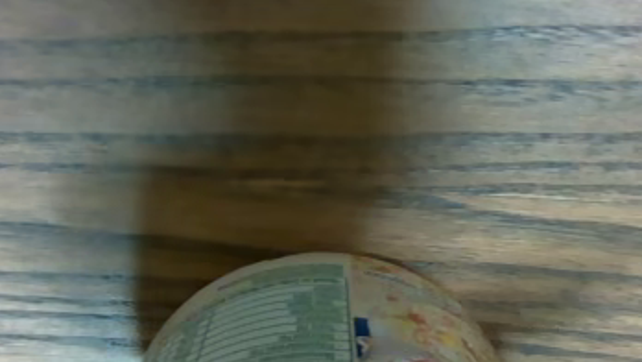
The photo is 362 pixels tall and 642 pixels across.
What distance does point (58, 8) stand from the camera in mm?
92

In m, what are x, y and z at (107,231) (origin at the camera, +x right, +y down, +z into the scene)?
(-0.036, 0.009, 0.103)

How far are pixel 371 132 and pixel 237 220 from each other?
27mm

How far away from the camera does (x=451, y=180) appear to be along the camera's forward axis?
0.100 metres

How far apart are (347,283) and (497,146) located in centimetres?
3.3

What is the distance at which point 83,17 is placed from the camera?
0.302 feet

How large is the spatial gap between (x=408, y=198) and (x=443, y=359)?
30 mm

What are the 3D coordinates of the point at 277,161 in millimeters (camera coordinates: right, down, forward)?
(-7, -3, 99)

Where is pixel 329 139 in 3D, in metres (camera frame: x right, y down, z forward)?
(0.001, -0.007, 0.098)

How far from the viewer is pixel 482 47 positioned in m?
0.093

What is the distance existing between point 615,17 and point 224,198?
0.068 m

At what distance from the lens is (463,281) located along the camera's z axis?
0.346 ft

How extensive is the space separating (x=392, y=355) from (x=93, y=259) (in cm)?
5.7

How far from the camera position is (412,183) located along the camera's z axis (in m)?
0.100

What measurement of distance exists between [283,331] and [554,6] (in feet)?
0.206

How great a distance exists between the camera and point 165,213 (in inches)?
3.99

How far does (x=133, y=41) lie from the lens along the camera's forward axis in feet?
0.306

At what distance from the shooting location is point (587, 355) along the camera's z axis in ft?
0.362
